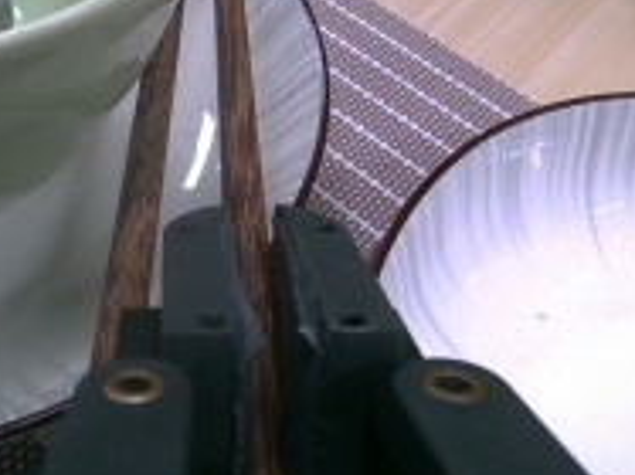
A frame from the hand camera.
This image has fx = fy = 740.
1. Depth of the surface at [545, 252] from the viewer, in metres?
0.158 metres
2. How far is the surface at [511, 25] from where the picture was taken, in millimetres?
245 millimetres
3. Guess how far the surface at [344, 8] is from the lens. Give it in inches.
8.9 inches
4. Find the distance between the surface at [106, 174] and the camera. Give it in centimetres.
16.1 centimetres
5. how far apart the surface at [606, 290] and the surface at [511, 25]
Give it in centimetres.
11.3 centimetres
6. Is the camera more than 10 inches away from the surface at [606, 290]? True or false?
False
